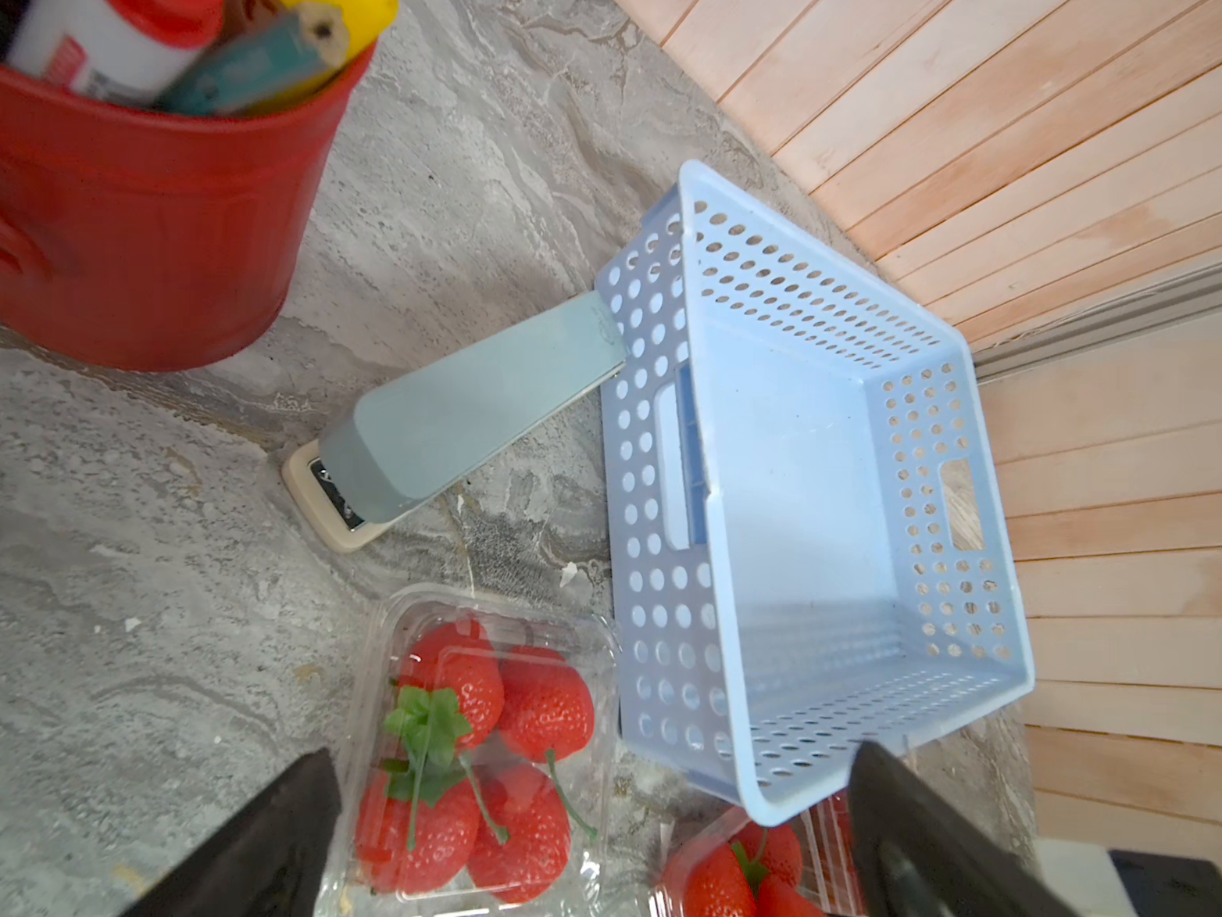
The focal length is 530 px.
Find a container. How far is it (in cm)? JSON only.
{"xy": [819, 617], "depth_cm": 36.5}
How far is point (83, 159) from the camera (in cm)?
8.8
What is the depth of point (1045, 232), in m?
0.557
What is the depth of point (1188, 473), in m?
0.574
